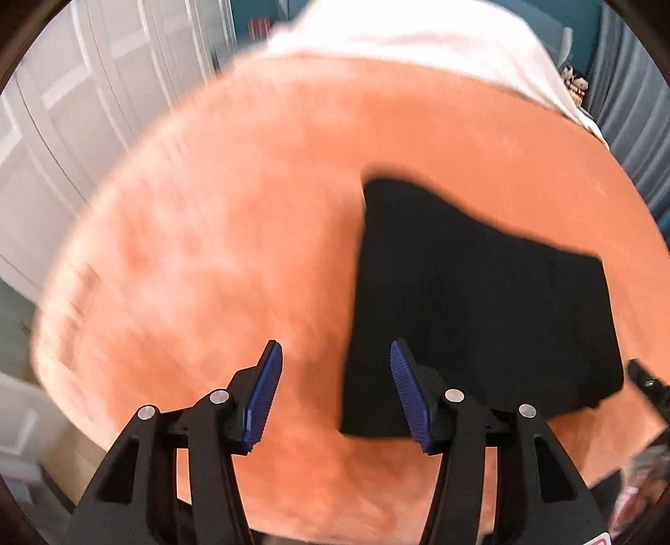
### Point (232, 217) or point (516, 185): which one is nearer the camera?
point (232, 217)

### Which of these is closer to the viewer: point (313, 155) or point (480, 228)?
point (480, 228)

### How far away from the viewer does point (311, 148) sit? I need it in cm.
35.0 cm

### Does point (200, 272) lie farther from the camera than point (463, 192)?
no

